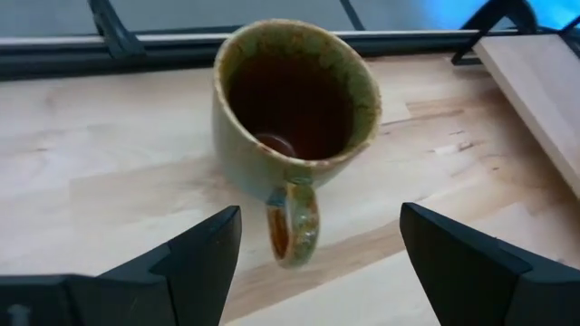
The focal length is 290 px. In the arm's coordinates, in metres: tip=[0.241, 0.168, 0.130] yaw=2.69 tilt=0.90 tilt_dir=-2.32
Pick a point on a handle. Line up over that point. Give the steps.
Handle: pixel (293, 206)
Going straight down, the gripper lands at: (281, 246)
Error right in the picture ≈ 0.002 m
Error up in the picture ≈ 0.018 m
Picture right, in the arm's axes = (cos(yaw), sin(yaw)) = (cos(2.69), sin(2.69)) = (-0.900, 0.436)
Picture up, in the arm's axes = (-sin(yaw), cos(yaw)) = (-0.436, -0.900)
Move = error right * picture right + error up * picture up = 0.002 * (-0.900, 0.436) + 0.018 * (-0.436, -0.900) = (-0.010, -0.015) m
Goal = tip + move = (0.241, 0.168) + (-0.010, -0.015) = (0.231, 0.153) m
Length of the move = sqrt((-0.010)^2 + (-0.015)^2) = 0.018 m
Lined up before the move (within 0.02 m)? 0.018 < 0.02, so yes
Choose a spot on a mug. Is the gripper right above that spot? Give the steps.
Mug: pixel (296, 112)
Going straight down, the gripper lands at: (281, 246)
Error right in the picture ≈ 0.022 m
Error up in the picture ≈ 0.118 m
Picture right, in the arm's axes = (cos(yaw), sin(yaw)) = (cos(2.69), sin(2.69)) = (-0.900, 0.436)
Picture up, in the arm's axes = (-sin(yaw), cos(yaw)) = (-0.436, -0.900)
Move = error right * picture right + error up * picture up = 0.022 * (-0.900, 0.436) + 0.118 * (-0.436, -0.900) = (-0.071, -0.097) m
Goal = tip + move = (0.241, 0.168) + (-0.071, -0.097) = (0.170, 0.071) m
Length of the move = sqrt((-0.071)^2 + (-0.097)^2) = 0.120 m
Lined up (within 0.02 m)? 0.120 >= 0.02, so no
